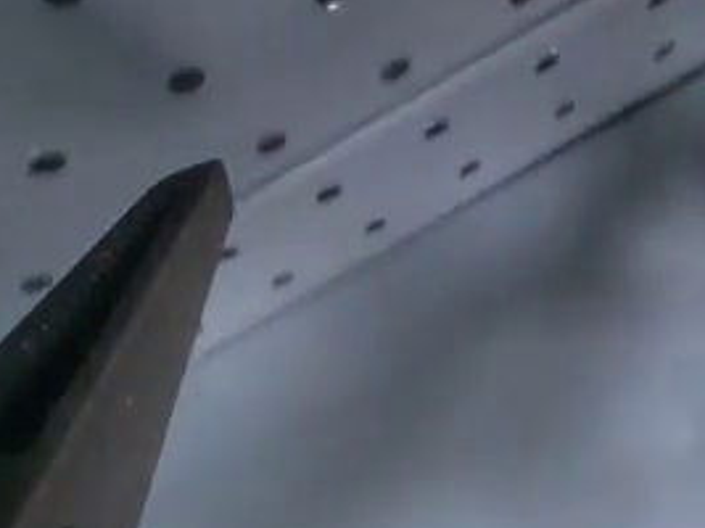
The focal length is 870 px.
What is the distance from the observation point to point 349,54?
137mm

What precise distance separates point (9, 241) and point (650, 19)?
120 millimetres

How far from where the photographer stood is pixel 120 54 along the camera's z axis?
12.0cm

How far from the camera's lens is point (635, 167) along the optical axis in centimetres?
18.9

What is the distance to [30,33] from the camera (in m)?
0.112

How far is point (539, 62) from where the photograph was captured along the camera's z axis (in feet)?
0.518

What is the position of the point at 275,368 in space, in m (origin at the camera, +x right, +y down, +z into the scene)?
(-0.017, 0.024, 0.210)

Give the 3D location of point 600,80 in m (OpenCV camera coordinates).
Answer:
(0.052, -0.038, 0.173)

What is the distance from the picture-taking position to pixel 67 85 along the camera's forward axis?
0.122 metres

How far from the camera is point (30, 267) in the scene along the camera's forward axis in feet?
0.516

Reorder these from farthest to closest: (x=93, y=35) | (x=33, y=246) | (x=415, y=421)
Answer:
(x=415, y=421) > (x=33, y=246) > (x=93, y=35)

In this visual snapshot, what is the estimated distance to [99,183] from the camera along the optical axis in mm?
143

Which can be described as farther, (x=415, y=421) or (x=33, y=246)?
(x=415, y=421)

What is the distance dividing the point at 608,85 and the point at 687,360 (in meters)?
0.061

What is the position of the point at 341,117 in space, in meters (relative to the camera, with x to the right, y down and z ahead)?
(-0.001, -0.025, 0.150)

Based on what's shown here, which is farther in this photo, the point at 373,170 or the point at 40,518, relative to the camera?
the point at 373,170

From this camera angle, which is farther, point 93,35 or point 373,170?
point 373,170

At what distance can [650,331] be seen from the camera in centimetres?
18.0

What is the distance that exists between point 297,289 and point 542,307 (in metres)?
0.057

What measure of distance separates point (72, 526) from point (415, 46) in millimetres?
89

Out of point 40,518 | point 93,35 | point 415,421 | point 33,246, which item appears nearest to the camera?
point 40,518

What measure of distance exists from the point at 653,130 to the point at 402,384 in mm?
82

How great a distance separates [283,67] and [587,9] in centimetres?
5.6
